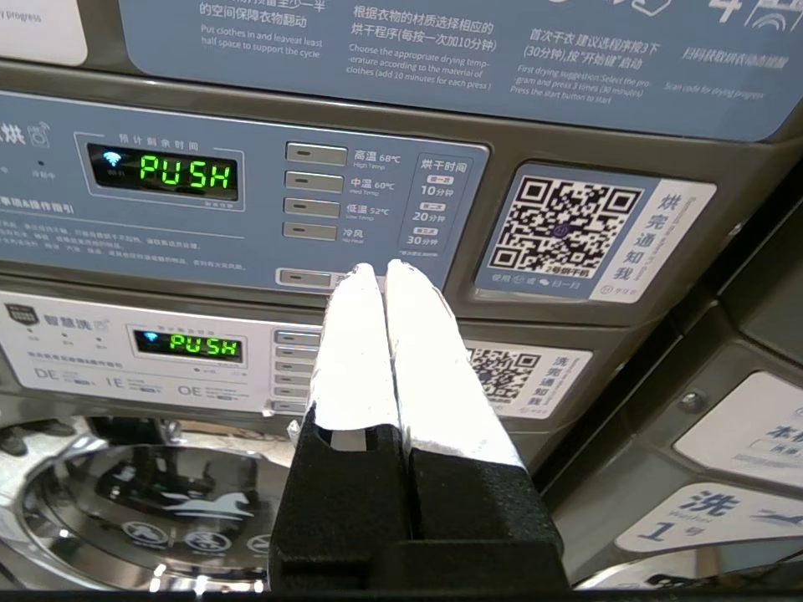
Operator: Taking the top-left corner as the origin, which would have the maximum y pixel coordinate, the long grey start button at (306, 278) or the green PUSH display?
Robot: the long grey start button
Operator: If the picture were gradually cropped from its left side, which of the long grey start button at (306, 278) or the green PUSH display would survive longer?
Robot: the long grey start button
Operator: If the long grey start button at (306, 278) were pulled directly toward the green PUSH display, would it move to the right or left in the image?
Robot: left
